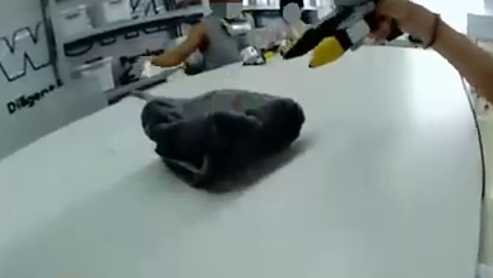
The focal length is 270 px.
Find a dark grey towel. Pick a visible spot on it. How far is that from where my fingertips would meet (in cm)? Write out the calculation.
Where the fingertips would meet: at (251, 272), depth ≈ 12.4 cm
Dark grey towel: at (209, 135), depth ≈ 29.4 cm
Forward = object depth − fingertip depth = 29.4 − 12.4 = 17.0 cm
Right of the fingertips ≈ -5.0 cm
Down from the fingertips ≈ -8.7 cm
Total distance = √(forward² + right² + down²) = √(17.0² + (-5.0)² + (-8.7)²) = 19.7 cm
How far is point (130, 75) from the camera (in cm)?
232.8
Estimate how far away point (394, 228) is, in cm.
21.0
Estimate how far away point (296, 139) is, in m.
0.368
